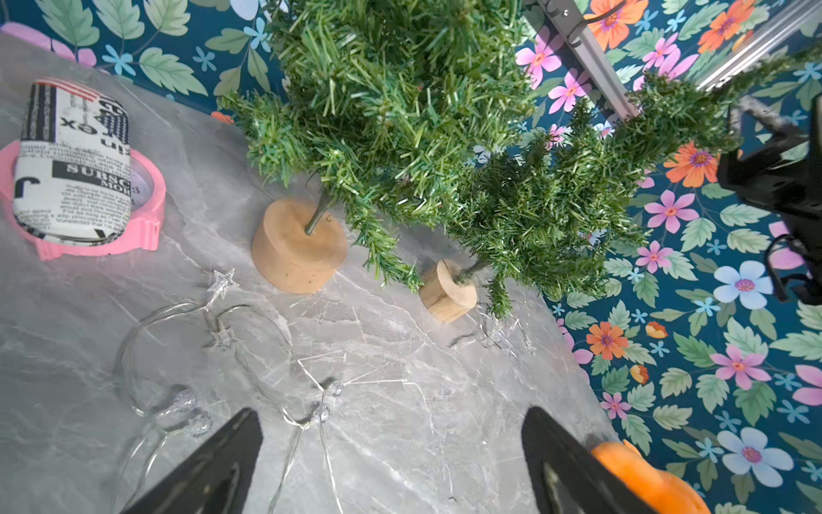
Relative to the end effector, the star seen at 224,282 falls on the left.
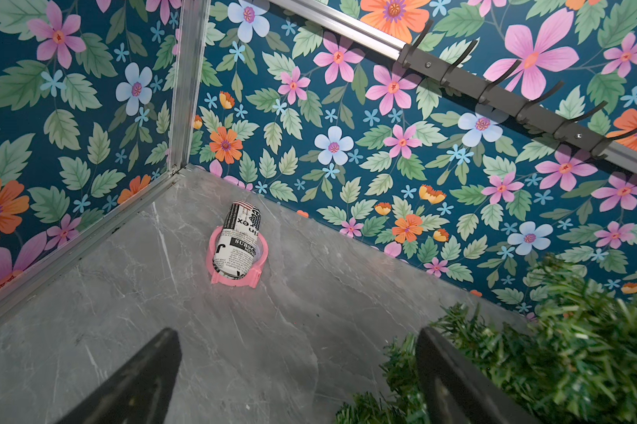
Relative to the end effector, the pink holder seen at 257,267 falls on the left.
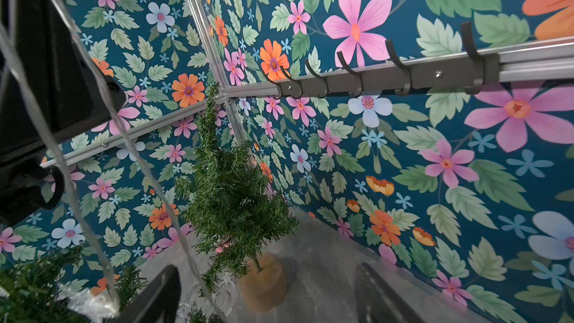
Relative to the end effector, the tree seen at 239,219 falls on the left.
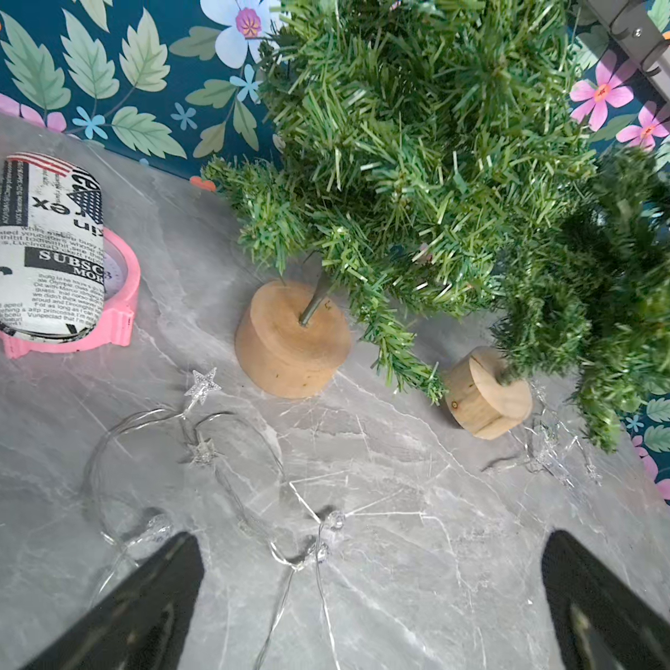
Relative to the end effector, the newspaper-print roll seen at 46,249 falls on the left.
